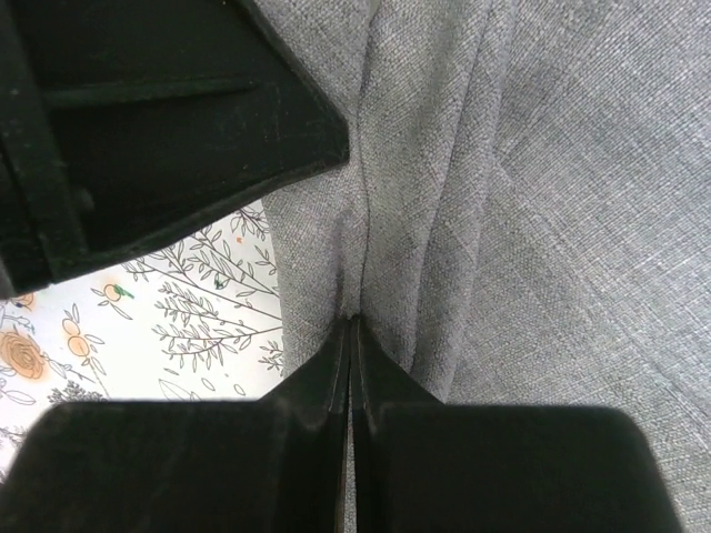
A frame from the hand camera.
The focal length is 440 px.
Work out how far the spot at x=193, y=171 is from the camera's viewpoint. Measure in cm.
The spot at x=193, y=171 sits about 8.4cm away.
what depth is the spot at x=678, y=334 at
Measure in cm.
Roughly 12.6cm.
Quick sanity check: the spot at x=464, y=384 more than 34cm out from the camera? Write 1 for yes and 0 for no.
0
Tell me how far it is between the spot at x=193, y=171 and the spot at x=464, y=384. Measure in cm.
approx 11.1cm
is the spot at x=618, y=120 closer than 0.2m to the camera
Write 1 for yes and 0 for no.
1
